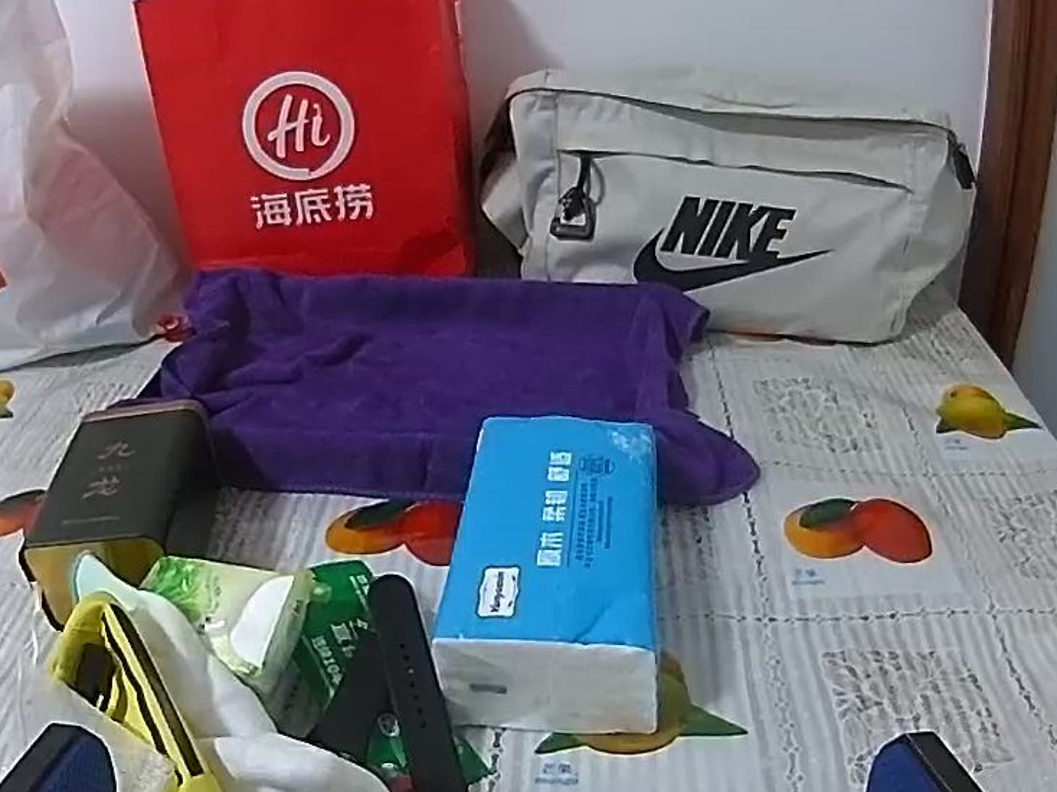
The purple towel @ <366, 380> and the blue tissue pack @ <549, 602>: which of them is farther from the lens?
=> purple towel
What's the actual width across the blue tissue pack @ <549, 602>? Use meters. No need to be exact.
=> 0.08
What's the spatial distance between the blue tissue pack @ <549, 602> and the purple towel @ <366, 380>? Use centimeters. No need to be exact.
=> 30
